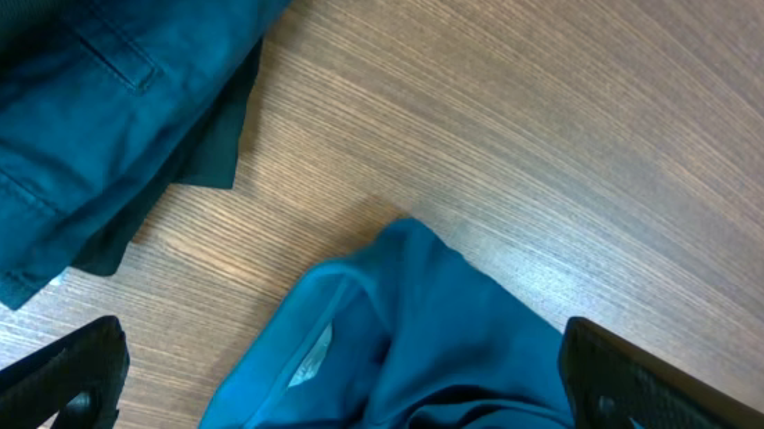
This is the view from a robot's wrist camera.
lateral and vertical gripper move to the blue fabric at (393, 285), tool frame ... right 28 mm / down 98 mm
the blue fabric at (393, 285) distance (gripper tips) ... 171 mm
